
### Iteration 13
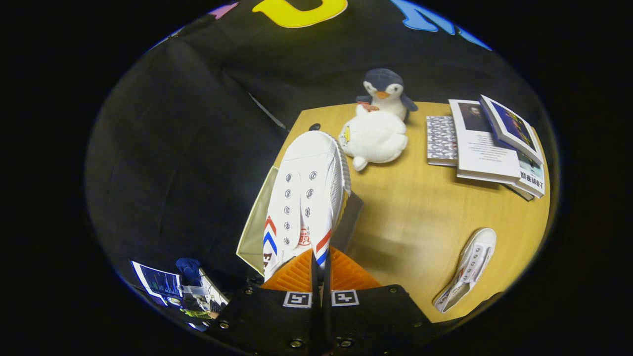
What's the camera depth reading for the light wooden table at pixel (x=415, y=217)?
32.3 centimetres

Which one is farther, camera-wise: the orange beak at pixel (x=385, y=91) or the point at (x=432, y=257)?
The orange beak at pixel (x=385, y=91)

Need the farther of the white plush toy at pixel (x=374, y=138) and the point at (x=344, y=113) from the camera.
The point at (x=344, y=113)


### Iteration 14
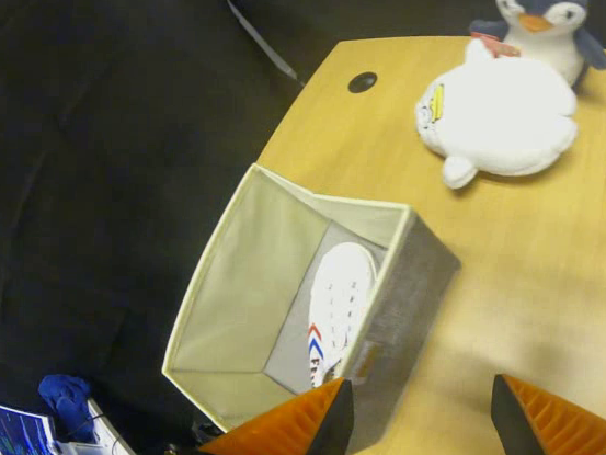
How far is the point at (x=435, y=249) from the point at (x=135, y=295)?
88.8 centimetres

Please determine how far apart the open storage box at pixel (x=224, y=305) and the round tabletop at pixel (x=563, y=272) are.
36.6 centimetres

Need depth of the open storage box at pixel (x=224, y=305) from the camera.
38.8 centimetres

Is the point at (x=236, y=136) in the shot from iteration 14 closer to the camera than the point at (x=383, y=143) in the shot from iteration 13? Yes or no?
No

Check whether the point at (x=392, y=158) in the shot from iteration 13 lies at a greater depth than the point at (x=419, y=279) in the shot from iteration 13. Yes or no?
Yes

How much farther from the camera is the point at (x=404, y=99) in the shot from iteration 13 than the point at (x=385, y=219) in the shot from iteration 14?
5.0 centimetres

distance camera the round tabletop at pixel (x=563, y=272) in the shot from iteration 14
29.0 centimetres

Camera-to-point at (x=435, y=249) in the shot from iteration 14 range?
29.5 centimetres

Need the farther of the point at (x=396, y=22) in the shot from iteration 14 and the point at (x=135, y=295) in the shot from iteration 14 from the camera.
The point at (x=135, y=295) in the shot from iteration 14

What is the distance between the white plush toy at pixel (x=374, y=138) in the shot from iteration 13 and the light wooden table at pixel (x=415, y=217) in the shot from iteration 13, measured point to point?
23.3 centimetres

